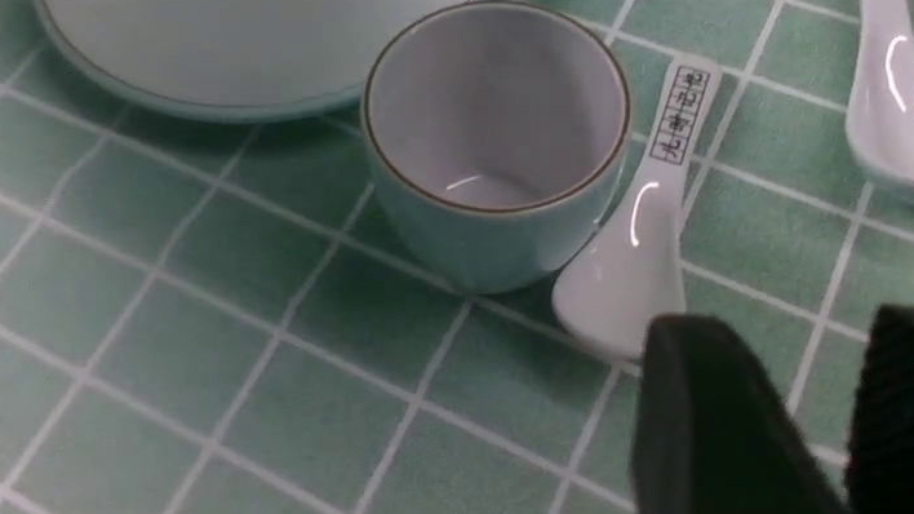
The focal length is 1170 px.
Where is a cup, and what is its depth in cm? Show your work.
Position in the image: (495, 101)
Opposite edges: (478, 1), (524, 285)
Apparent size = sqrt((524 - 478)^2 + (285 - 1)^2) = 288 px
Physical size: about 8.5 cm
Distance = focal length * physical size / apparent size = 1170 * 8.5 / 288 = 34.5 cm
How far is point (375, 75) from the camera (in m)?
0.324
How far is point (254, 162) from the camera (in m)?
0.405
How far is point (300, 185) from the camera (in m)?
0.398
